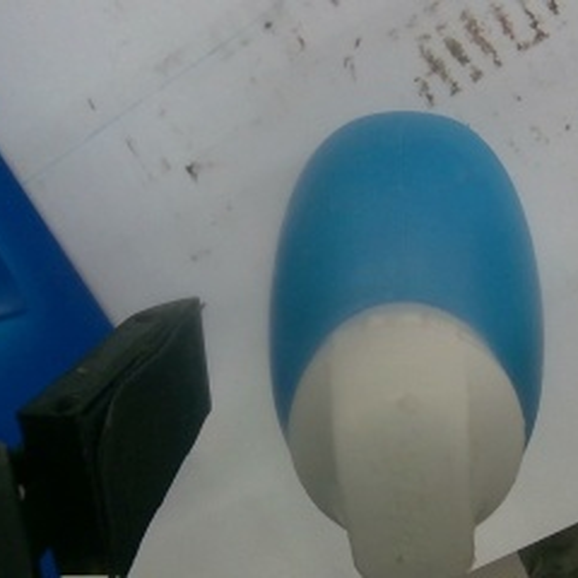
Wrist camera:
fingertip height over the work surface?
14.4 cm
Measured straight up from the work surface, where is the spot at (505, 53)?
0.0 cm
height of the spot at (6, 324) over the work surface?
6.3 cm
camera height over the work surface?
25.5 cm
